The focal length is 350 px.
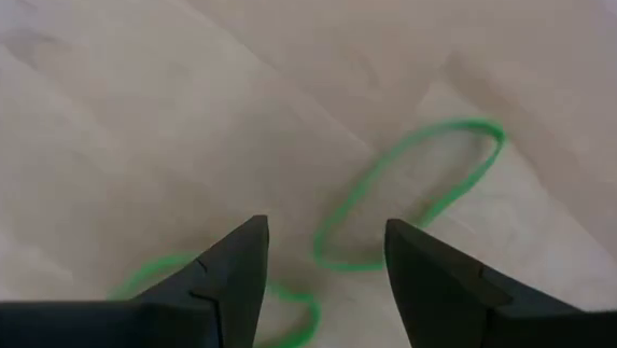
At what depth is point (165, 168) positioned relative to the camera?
11.3 cm

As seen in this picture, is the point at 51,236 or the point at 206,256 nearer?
the point at 206,256

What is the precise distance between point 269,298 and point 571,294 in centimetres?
11.5

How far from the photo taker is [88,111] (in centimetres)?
10.9

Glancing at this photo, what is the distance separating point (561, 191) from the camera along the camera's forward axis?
0.132 metres

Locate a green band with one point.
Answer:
[415, 185]

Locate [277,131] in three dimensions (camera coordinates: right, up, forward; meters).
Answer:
(-0.011, 0.014, 0.117)

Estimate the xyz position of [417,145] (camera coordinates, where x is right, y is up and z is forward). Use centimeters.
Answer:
(3.8, 1.0, 12.4)

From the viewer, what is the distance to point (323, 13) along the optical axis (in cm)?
11.7

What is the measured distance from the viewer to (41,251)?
0.110 metres

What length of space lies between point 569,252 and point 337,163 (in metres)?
0.096

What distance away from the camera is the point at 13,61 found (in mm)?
105

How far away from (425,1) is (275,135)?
0.230 feet

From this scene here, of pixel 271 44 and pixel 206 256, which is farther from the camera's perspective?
pixel 271 44

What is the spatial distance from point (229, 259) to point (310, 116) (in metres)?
0.061

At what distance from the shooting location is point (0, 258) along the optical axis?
108 millimetres

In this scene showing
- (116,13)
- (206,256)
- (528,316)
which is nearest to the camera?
(528,316)

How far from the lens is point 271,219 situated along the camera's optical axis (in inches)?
4.69
